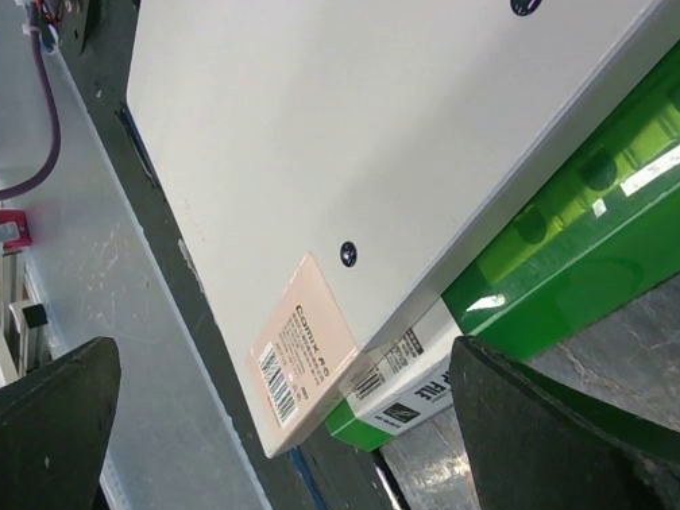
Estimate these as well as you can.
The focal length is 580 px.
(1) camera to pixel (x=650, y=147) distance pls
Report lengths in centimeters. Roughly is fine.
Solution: 13cm
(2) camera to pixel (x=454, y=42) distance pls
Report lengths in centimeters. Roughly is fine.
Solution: 14cm
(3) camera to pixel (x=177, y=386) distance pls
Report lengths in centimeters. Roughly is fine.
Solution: 41cm
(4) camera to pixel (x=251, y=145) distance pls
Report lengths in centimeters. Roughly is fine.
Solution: 23cm
